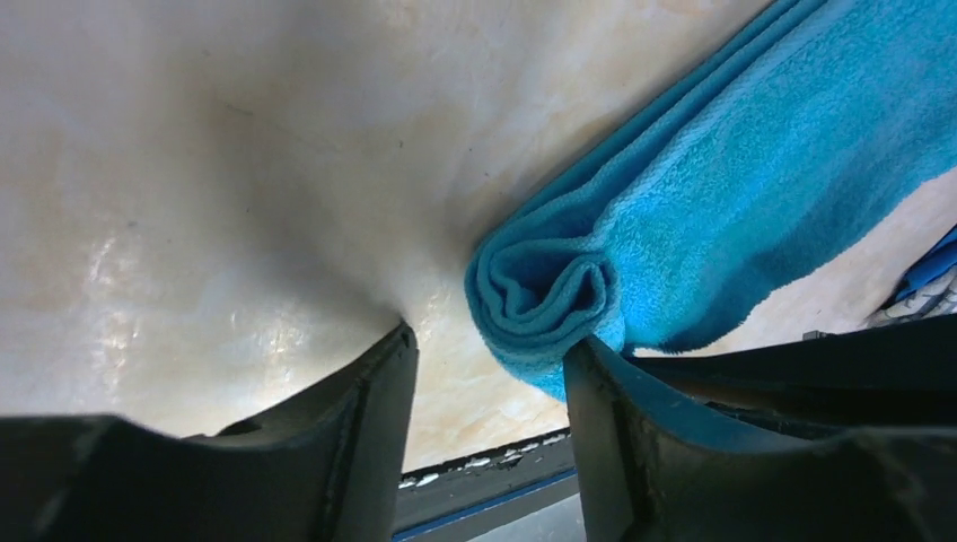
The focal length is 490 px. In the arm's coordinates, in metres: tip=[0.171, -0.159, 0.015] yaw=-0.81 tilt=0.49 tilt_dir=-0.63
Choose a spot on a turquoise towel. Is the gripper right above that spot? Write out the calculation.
Turquoise towel: at (762, 164)
Where the gripper would land: (486, 334)
Error right in the image ≈ 0.090 m
Error up in the image ≈ 0.038 m
Image right, in the arm's axes = (cos(yaw), sin(yaw)) = (cos(-0.81), sin(-0.81)) = (0.689, -0.724)
Image up, in the arm's axes = (-sin(yaw), cos(yaw)) = (0.724, 0.689)
Move = error right * image right + error up * image up = 0.090 * (0.689, -0.724) + 0.038 * (0.724, 0.689) = (0.090, -0.039) m
Goal = tip + move = (0.171, -0.159) + (0.090, -0.039) = (0.261, -0.198) m
Distance to move = sqrt(0.090^2 + (-0.039)^2) = 0.098 m
Lined up (within 0.02 m)? 0.098 >= 0.02, so no
